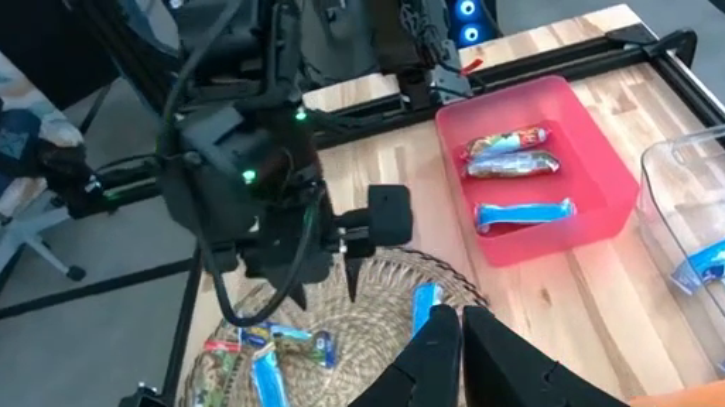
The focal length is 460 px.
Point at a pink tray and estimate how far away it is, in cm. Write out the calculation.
Position in the image: (594, 181)
Opposite edges: (459, 191), (611, 147)
Span in the image = √((611 − 459)² + (191 − 147)²) = 158 px
True span ≈ 19.9 cm
Distance from the camera = focal length × true span ÷ span in the image = 460 × 19.9 ÷ 158 = 57.9 cm
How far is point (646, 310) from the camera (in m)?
0.474
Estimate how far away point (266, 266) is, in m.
0.342
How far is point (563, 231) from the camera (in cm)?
51.0
